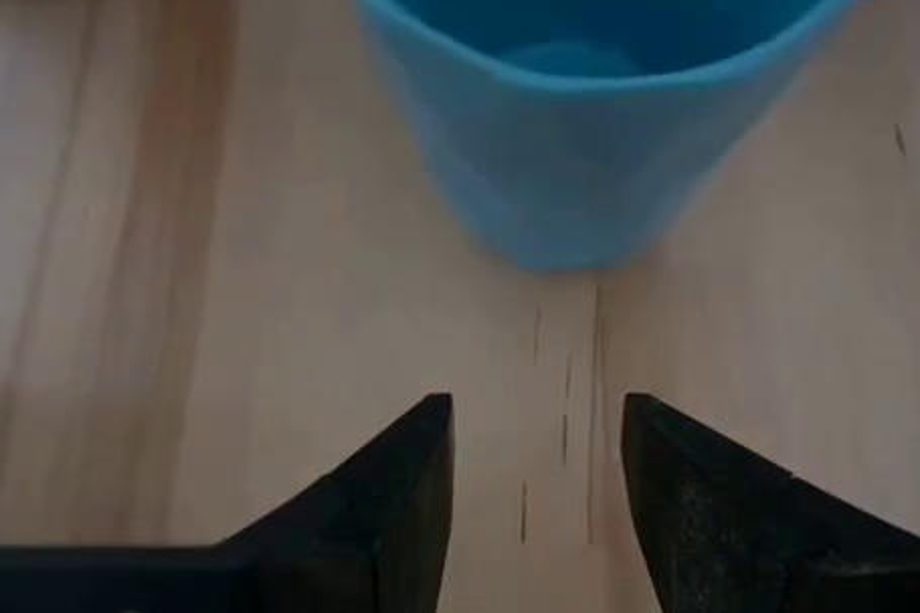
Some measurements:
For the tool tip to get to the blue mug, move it 1.9 centimetres right, 6.1 centimetres up and 10.6 centimetres forward.
